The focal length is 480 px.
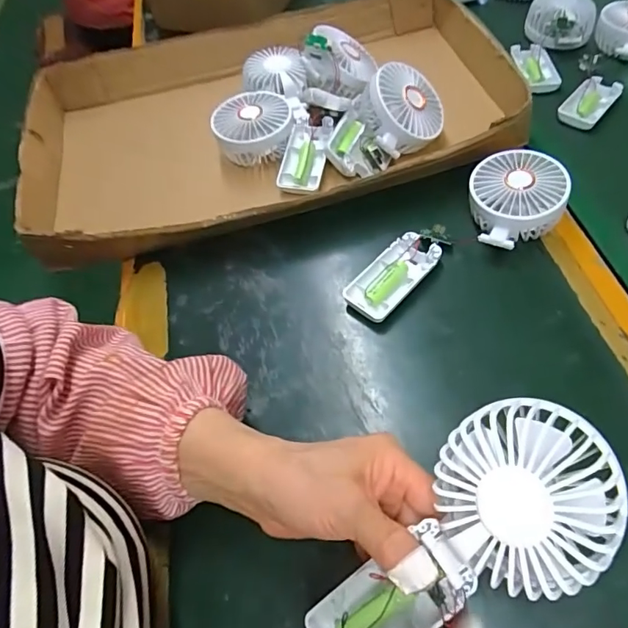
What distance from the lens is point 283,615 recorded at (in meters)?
0.307

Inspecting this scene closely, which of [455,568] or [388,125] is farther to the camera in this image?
[388,125]

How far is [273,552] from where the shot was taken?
32.4cm

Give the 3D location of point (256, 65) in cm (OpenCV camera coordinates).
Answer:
(-6.3, -29.3, 57.1)

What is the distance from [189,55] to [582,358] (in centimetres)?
59.0

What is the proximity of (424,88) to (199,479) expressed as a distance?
0.431 m

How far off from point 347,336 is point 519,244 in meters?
0.181

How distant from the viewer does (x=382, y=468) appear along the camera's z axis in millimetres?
257

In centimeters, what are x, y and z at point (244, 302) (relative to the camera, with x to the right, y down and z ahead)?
(-5.8, -1.1, 44.6)

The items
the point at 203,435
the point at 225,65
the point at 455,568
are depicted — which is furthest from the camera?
the point at 225,65

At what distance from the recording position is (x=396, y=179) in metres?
0.476

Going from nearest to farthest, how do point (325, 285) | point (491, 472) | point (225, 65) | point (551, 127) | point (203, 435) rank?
point (491, 472)
point (203, 435)
point (325, 285)
point (551, 127)
point (225, 65)

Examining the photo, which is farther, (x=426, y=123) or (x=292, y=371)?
(x=426, y=123)

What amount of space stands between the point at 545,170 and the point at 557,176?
0.013 metres

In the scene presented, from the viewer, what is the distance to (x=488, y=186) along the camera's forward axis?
1.377 ft

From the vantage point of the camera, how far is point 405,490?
0.848 ft

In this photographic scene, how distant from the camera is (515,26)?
2.437 ft

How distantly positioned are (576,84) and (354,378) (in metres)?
0.472

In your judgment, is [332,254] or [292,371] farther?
[332,254]

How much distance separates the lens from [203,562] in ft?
1.075

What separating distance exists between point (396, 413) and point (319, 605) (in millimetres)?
141

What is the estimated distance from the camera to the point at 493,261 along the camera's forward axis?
424 mm

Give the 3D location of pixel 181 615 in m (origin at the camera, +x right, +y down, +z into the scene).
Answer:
(-0.078, 0.184, 0.316)
